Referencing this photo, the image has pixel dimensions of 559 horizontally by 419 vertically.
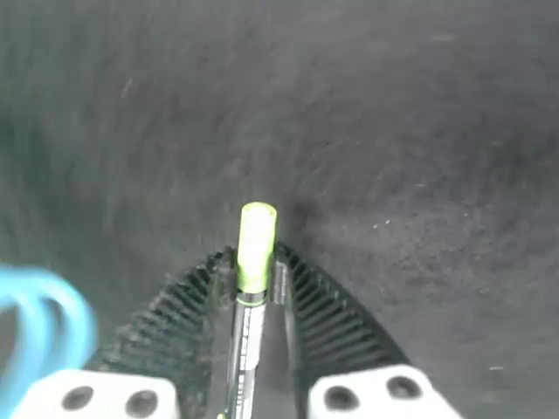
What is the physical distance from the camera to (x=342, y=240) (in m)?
0.141

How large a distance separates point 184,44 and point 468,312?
14.0 centimetres

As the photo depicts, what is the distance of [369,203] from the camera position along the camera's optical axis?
132 millimetres

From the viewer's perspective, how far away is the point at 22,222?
14.9 cm

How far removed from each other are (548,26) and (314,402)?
104mm

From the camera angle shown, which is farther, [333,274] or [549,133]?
[333,274]

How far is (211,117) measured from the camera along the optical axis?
0.391 ft

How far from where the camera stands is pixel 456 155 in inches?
4.70

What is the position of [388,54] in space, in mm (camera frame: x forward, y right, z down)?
(105, 30, -40)

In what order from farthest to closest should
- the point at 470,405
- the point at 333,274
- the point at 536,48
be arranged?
the point at 470,405 > the point at 333,274 > the point at 536,48

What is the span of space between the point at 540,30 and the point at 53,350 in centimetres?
21.8

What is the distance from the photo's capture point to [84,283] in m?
0.164

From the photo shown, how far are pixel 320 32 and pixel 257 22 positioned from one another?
0.054 ft

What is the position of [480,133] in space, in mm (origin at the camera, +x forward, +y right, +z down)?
(115, 59, -20)

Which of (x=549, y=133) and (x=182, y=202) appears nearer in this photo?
(x=549, y=133)

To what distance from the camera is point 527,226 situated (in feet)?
0.430

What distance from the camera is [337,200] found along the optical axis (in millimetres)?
132

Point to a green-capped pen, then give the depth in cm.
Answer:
(255, 240), 11.8 cm
